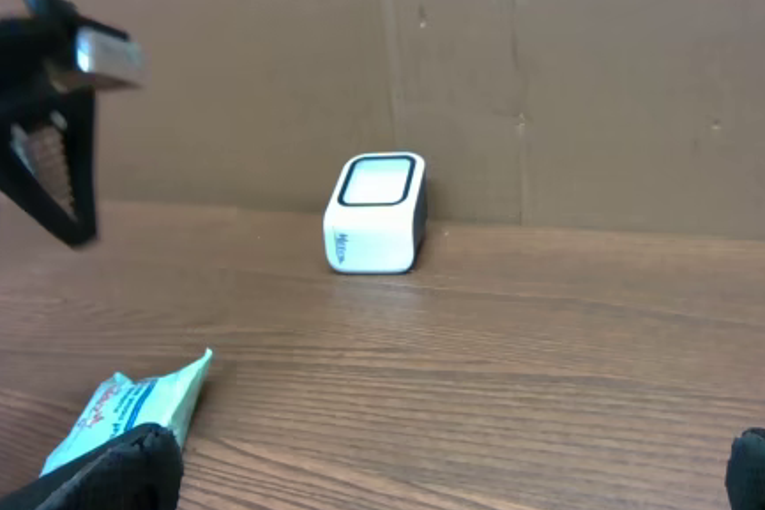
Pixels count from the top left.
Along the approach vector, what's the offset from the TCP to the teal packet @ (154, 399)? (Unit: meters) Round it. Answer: 0.22 m forward.
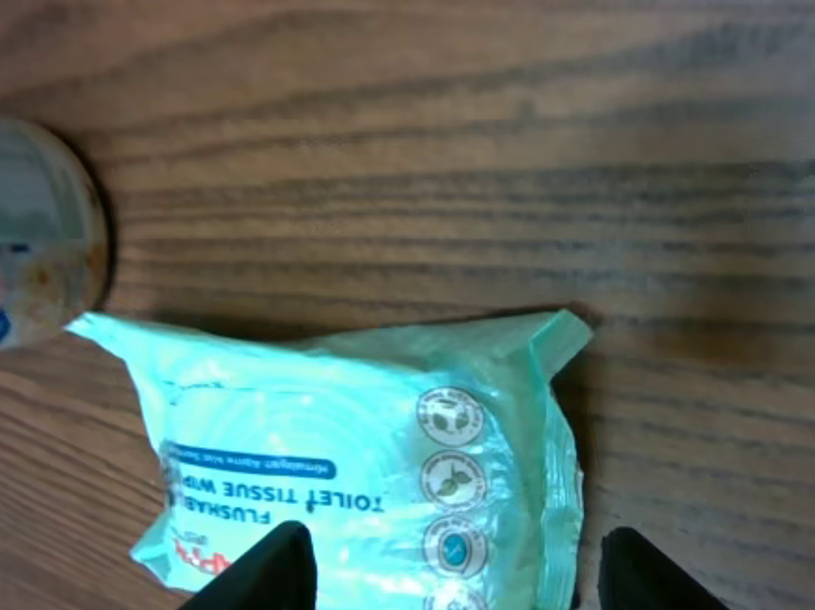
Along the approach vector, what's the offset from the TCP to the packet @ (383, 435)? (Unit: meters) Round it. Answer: 0.04 m forward.
